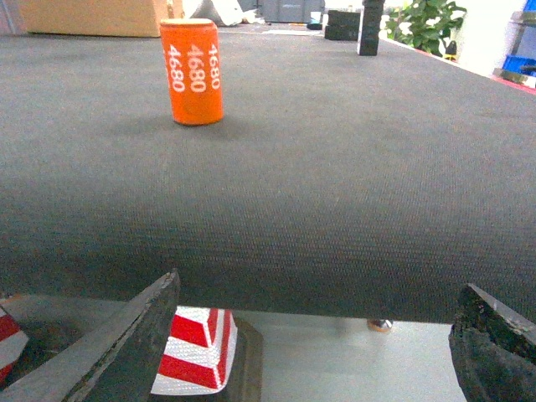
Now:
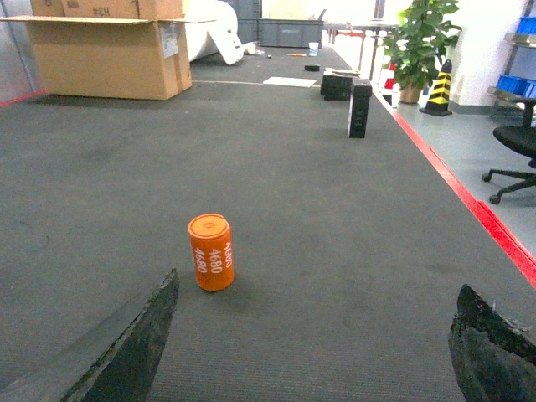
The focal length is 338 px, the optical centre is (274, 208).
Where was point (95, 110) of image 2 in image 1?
[76, 40]
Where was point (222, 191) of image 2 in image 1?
hidden
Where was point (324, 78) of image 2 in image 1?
[329, 14]
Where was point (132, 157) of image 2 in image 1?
[112, 60]
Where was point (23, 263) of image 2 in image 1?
out of view
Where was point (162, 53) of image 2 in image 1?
out of view
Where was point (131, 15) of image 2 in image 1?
out of view
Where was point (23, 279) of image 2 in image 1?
out of view
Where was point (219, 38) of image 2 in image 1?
out of view
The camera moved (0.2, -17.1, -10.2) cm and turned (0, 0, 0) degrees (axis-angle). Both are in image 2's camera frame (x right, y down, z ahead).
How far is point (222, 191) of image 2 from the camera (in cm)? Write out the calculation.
Match in image 1: hidden, so can't triangulate
Depth: about 61.2 cm
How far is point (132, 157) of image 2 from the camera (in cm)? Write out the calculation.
Match in image 1: (112, 60)
Lens distortion: small
Without the rotation = (112, 60) rotated by (0, 0, 0) degrees = (112, 60)
Shift in y = 60 - 157 = -97 px
Pixels from centre = 60 - 208 = -148 px
Depth = (focal length * move down - pixels from centre * move ahead) / shift = (338 * (-17.1) - (-148) * (-10.2)) / (-97) = (-5779.8 - 1509.6) / (-97) = -7289.4 / (-97) = 75.1 cm
